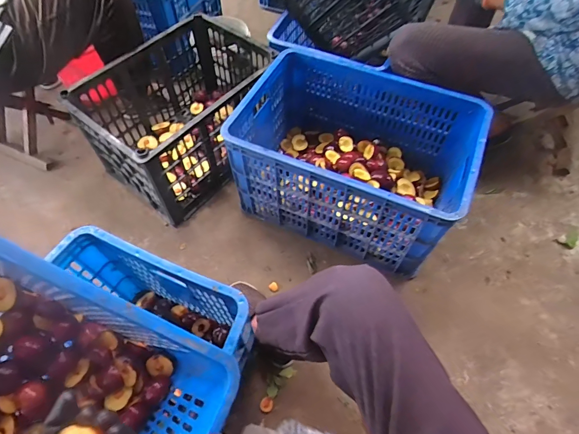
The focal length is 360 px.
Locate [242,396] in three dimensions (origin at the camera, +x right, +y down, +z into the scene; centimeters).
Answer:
(-10.6, 41.0, 80.9)

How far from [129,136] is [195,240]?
0.39 m

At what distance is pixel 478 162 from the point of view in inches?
29.06

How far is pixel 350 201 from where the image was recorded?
796mm

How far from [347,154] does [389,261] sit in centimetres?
31.2

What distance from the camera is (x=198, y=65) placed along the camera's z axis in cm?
118.0

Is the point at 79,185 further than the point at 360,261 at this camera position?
Yes

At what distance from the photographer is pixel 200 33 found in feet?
3.67

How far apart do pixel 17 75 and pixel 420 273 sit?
3.754ft

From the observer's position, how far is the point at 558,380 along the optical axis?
77.9 cm

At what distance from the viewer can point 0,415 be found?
0.53 m

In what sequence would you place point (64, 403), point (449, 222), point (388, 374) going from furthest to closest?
point (449, 222) → point (388, 374) → point (64, 403)

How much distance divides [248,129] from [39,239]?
0.64 meters

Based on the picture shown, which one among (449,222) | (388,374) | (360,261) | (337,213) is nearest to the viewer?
(388,374)

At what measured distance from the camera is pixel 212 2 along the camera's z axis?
137.7 centimetres

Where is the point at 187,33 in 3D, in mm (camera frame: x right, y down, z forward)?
(-317, -568, 1099)

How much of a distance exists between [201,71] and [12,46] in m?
0.52

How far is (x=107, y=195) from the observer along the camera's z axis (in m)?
1.10

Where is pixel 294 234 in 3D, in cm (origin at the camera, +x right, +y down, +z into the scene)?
(1.3, 5.1, 100.7)

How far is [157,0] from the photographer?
1129 mm

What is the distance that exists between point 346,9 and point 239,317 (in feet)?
3.02

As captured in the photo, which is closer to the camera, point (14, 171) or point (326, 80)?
point (326, 80)

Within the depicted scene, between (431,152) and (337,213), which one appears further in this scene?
(431,152)
